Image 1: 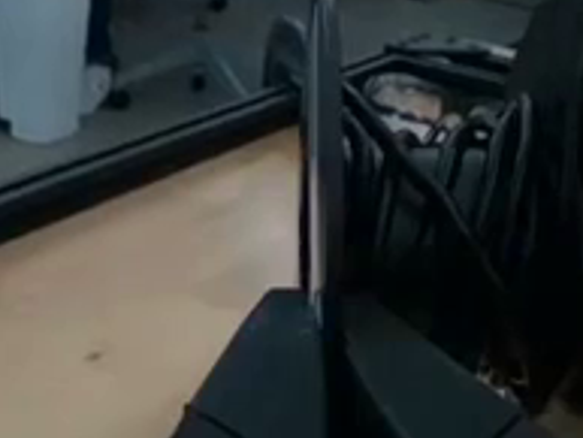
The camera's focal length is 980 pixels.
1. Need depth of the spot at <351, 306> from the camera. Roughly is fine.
10 cm.
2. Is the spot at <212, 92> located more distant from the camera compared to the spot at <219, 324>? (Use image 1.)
Yes.
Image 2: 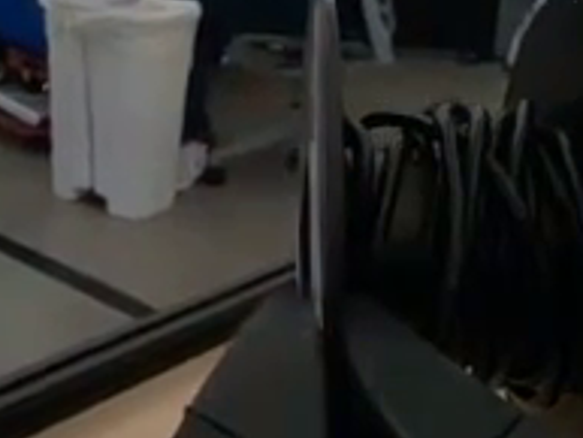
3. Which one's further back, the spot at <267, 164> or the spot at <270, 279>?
The spot at <267, 164>.
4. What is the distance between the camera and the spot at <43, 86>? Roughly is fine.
334 cm.
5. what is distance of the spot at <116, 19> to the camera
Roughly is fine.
254 cm.
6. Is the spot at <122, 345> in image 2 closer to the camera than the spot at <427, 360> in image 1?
No.
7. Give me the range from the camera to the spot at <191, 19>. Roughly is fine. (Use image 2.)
263 cm.
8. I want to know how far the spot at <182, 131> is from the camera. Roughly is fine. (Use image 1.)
52 cm.
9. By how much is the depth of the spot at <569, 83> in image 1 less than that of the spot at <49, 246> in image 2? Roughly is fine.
234 cm.
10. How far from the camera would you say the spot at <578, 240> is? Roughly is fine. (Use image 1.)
13 cm.
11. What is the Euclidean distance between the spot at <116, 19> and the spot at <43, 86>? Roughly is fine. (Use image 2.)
90 cm.
